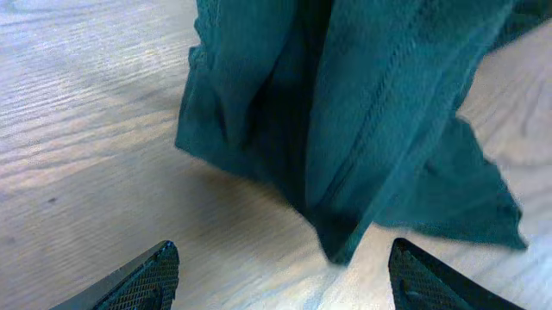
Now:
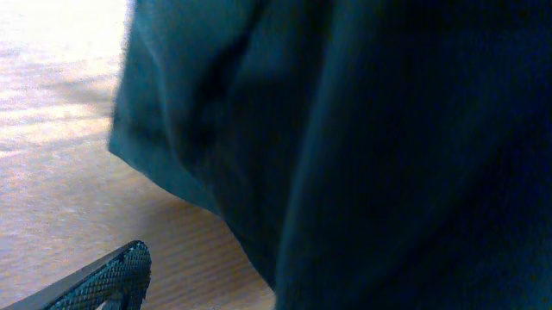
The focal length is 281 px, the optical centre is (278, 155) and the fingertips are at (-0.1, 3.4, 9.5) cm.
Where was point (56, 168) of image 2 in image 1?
[141, 163]
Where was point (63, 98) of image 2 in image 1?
[134, 113]
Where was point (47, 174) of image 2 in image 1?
[137, 168]
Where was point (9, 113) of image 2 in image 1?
[100, 129]
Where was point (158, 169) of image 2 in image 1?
[216, 155]
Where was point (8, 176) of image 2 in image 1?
[112, 173]
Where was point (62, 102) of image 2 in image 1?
[133, 116]
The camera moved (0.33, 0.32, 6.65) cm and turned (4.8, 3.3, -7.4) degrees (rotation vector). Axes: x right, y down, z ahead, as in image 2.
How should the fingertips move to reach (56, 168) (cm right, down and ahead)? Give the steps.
Same point in image 1: (141, 163)
Lens distortion: small
Corrected for the turn = (141, 163) rotated by (-4.8, -3.3, 7.4) degrees = (118, 168)
Disparity in x = 118 - 56 = 62 px
Pixels from centre = 118 - 278 = -160 px
Depth = (focal length × move right - pixels from centre × move ahead) / disparity = (281 × 0.33 - (-160) × 6.65) / 62 = (92.73 - (-1064)) / 62 = 1156.73 / 62 = 18.7 cm
Right of the camera ≈ -15.0 cm
Down from the camera ≈ 0.9 cm
Offset = (right, down, depth) - fingertips = (-15.0, 0.9, 18.7) - (-0.1, 3.4, 9.5) = (-14.9, -2.5, 9.2) cm
If I closed now, would that point be between the fingertips? no
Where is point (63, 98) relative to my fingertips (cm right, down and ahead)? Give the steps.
Same point in image 1: (134, 113)
Lens distortion: small
Corrected for the turn = (134, 113) rotated by (-4.8, -3.3, 7.4) degrees = (120, 116)
Disparity in x = 120 - 63 = 57 px
Pixels from centre = 120 - 278 = -158 px
Depth = (focal length × move right - pixels from centre × move ahead) / disparity = (281 × 0.33 - (-158) × 6.65) / 57 = (92.73 - (-1050.7)) / 57 = 1143.43 / 57 = 20.1 cm
Right of the camera ≈ -15.6 cm
Down from the camera ≈ -4.1 cm
Offset = (right, down, depth) - fingertips = (-15.6, -4.1, 20.1) - (-0.1, 3.4, 9.5) = (-15.5, -7.5, 10.6) cm
If I closed now, would that point be between the fingertips? no
